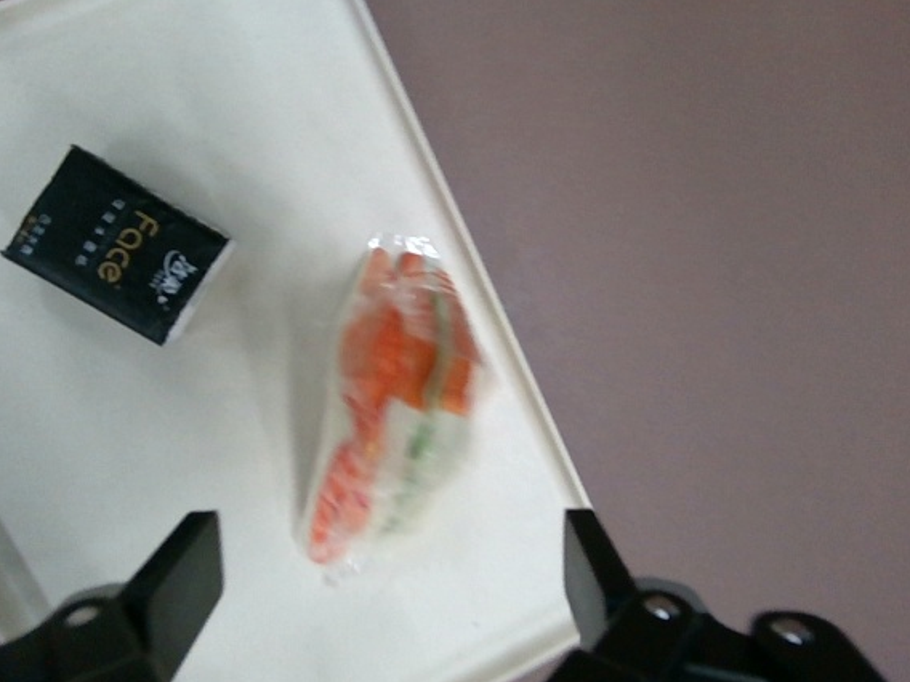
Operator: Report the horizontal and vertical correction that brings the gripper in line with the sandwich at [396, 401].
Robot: Left: 0.1 in, up: 0.7 in.
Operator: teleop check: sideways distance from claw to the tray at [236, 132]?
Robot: Left: 3.3 in.
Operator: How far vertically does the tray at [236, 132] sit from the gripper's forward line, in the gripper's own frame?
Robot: Up: 4.6 in.
